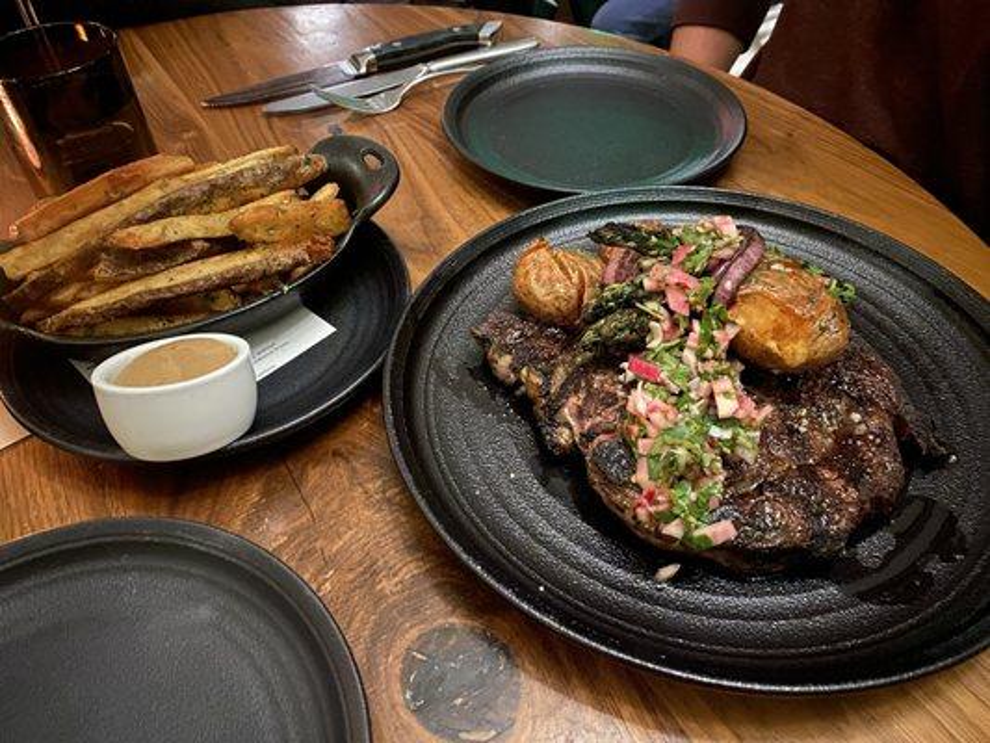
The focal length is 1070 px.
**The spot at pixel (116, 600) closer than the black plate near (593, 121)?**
Yes.

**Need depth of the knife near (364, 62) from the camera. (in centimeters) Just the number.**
71.2

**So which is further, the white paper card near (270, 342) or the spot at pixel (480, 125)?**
spot at pixel (480, 125)

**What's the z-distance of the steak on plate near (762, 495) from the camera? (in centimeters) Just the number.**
40.5

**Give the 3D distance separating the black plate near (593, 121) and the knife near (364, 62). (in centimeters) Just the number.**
16.4

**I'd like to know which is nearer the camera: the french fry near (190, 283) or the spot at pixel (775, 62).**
french fry near (190, 283)

